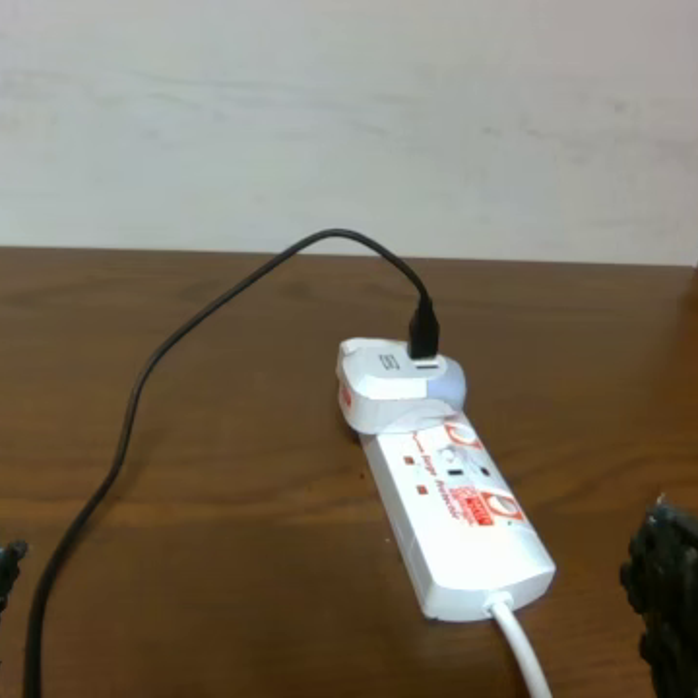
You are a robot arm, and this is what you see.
Say whether the white power strip at column 474, row 553 is left of the gripper. (Y/N)

N

how far forward along the approach axis is the white power strip at column 474, row 553 relative to the finger tips
Report lengths in mm. Roughly is fine. Say it as you would aloud.

one hundred fifty millimetres

